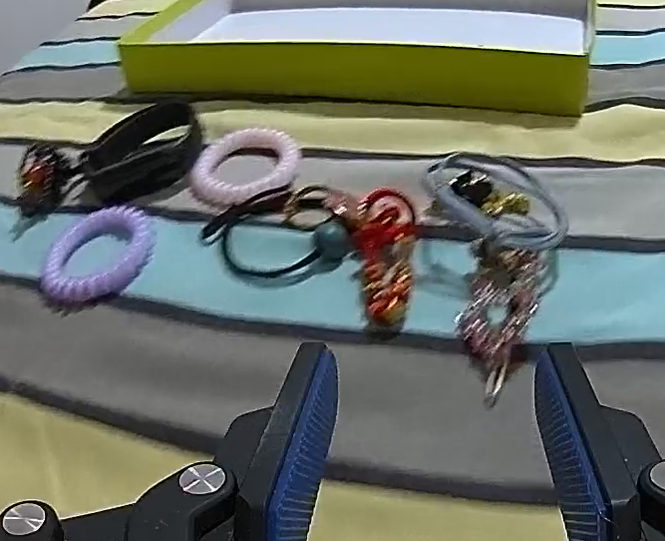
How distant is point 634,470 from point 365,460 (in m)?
0.096

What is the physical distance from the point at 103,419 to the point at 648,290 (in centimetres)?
18.6

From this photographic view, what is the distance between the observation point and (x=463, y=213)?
19.9 centimetres

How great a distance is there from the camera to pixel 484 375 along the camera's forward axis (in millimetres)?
178

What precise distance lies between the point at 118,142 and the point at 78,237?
0.065m

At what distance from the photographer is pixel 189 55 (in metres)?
0.330

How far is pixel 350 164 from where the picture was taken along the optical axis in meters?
0.270

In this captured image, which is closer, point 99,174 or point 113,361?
point 113,361

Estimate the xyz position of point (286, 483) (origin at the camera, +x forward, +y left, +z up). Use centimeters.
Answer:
(8.4, 0.7, -3.0)

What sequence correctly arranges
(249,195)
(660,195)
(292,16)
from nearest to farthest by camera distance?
(660,195) → (249,195) → (292,16)

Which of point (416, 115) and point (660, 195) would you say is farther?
point (416, 115)

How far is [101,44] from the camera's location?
455mm

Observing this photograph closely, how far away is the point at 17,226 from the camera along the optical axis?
0.920ft

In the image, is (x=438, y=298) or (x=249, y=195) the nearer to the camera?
(x=438, y=298)

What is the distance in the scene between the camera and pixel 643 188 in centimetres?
22.4

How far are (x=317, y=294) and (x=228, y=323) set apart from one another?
3.3cm

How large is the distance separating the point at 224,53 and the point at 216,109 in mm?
31

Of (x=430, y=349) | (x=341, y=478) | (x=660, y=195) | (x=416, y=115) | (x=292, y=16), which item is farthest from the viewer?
(x=292, y=16)

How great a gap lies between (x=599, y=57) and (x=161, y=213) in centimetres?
25.6

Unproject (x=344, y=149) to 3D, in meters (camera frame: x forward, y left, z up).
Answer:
(0.280, -0.005, 0.056)

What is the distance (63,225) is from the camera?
0.274 metres

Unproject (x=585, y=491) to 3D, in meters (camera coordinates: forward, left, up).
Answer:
(0.077, -0.034, -0.032)

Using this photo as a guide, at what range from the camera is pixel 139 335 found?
8.37 inches
